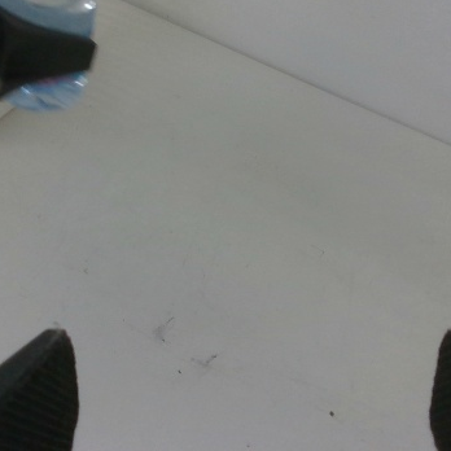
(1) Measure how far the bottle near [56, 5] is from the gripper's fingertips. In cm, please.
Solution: 29.0cm
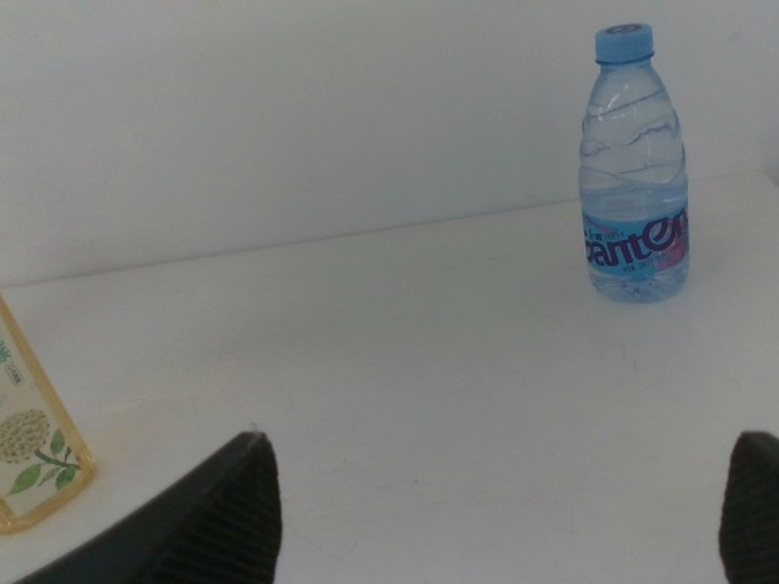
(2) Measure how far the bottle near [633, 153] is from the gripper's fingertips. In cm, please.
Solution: 34.3cm
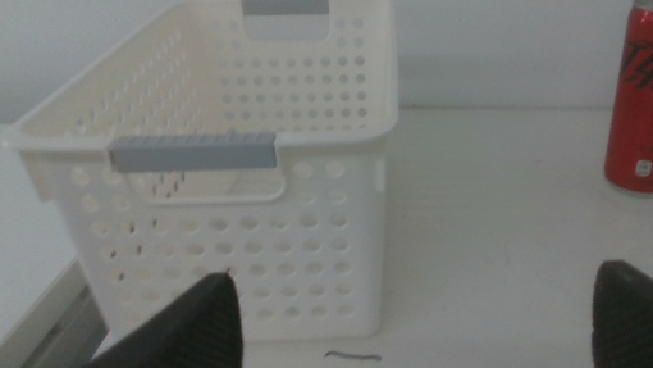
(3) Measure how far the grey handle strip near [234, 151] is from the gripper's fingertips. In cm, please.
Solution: 16.8cm
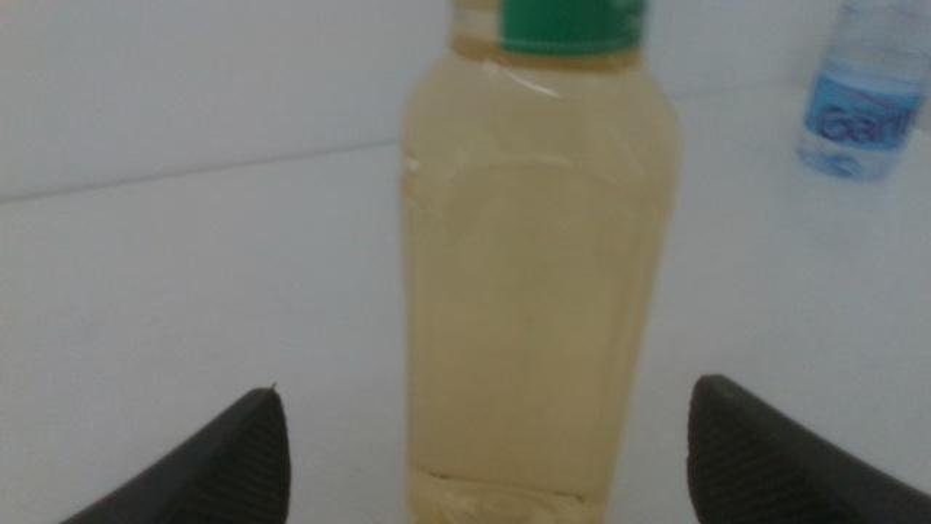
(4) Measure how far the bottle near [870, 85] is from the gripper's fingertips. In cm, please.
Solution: 40.4cm
